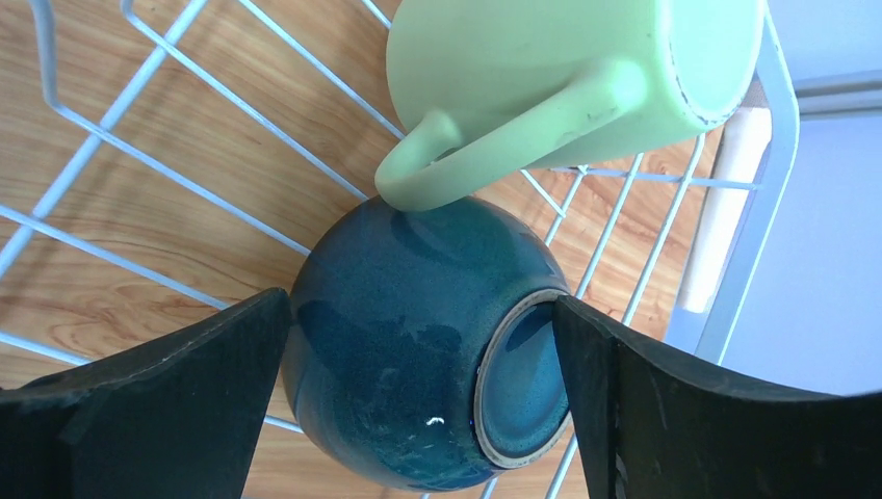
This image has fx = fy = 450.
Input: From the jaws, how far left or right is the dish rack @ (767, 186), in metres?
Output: 0.156 m to the right.
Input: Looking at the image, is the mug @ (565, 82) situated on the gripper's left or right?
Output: Right.
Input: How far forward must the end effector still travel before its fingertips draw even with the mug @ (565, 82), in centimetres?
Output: ~2.2 cm.
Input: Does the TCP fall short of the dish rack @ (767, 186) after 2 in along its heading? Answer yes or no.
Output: Yes.
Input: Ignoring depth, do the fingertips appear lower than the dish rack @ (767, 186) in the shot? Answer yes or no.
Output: Yes.
